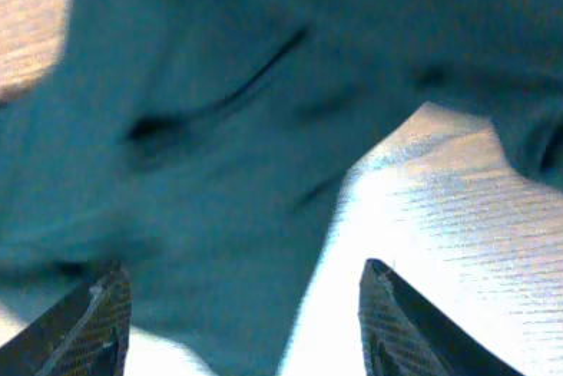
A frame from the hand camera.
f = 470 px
- Distance between end-effector fingertips and the dark fabric at (x=302, y=0) in centimeters? No need to be exact. Digits only.
= 18
